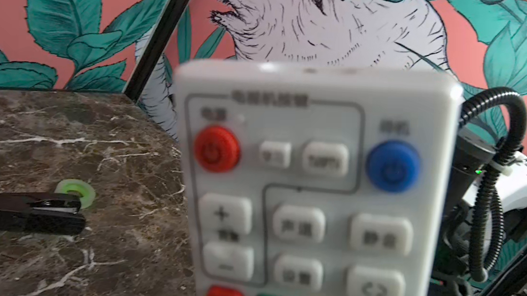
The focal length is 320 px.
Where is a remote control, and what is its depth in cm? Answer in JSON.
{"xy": [318, 151], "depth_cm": 5.4}
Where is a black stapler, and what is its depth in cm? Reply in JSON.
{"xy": [46, 213], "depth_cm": 41.1}
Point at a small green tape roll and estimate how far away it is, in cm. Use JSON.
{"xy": [72, 185], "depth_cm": 50.1}
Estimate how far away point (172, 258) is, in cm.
51.9
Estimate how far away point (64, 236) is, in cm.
43.6
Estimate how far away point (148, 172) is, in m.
0.656
